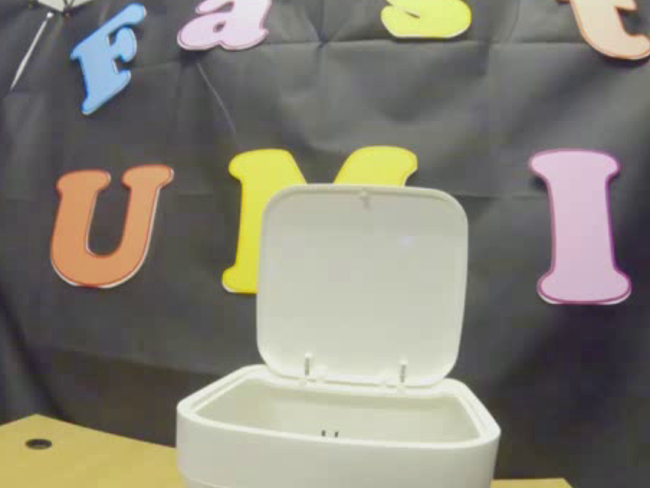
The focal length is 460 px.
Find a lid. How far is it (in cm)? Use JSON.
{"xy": [358, 303], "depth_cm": 42.9}
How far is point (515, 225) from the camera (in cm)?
70.9
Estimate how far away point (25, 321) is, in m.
0.935
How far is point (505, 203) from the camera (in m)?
0.718
